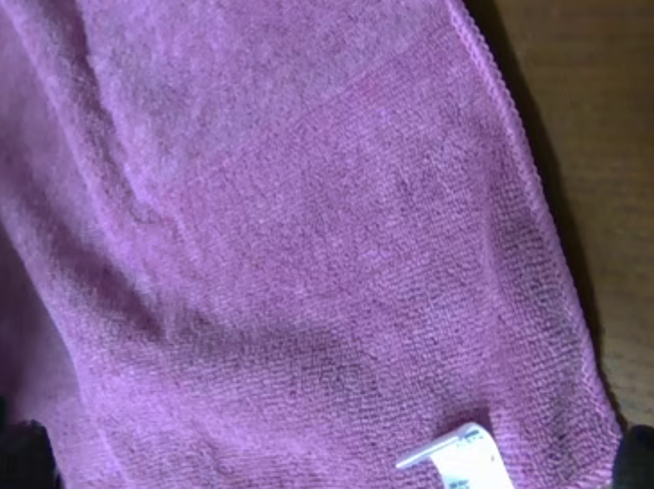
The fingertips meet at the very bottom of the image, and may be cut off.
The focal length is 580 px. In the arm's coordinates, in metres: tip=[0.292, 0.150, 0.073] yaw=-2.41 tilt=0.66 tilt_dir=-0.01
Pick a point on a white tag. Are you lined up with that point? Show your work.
White tag: at (463, 454)
Going straight down, the gripper lands at: (472, 380)
Error right in the image ≈ -0.002 m
Error up in the image ≈ -0.021 m
Image right, in the arm's axes = (cos(yaw), sin(yaw)) = (cos(-2.41), sin(-2.41)) = (-0.744, -0.668)
Image up, in the arm's axes = (-sin(yaw), cos(yaw)) = (0.668, -0.744)
Move = error right × image right + error up × image up = -0.002 × (-0.744, -0.668) + (-0.021) × (0.668, -0.744) = (-0.013, 0.017) m
Goal = tip + move = (0.292, 0.150) + (-0.013, 0.017) = (0.279, 0.167) m
Length of the move = √((-0.013)² + 0.017²) = 0.021 m
Lined up (within 0.02 m)? 0.021 ≥ 0.02, so no
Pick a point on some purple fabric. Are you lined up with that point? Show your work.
Purple fabric: at (255, 271)
Going straight down, the gripper lands at: (472, 380)
Error right in the image ≈ -0.076 m
Error up in the image ≈ 0.031 m
Image right, in the arm's axes = (cos(yaw), sin(yaw)) = (cos(-2.41), sin(-2.41)) = (-0.744, -0.668)
Image up, in the arm's axes = (-sin(yaw), cos(yaw)) = (0.668, -0.744)
Move = error right × image right + error up × image up = -0.076 × (-0.744, -0.668) + 0.031 × (0.668, -0.744) = (0.077, 0.028) m
Goal = tip + move = (0.292, 0.150) + (0.077, 0.028) = (0.369, 0.178) m
Length of the move = √(0.077² + 0.028²) = 0.082 m
Lined up (within 0.02 m)? 0.082 ≥ 0.02, so no
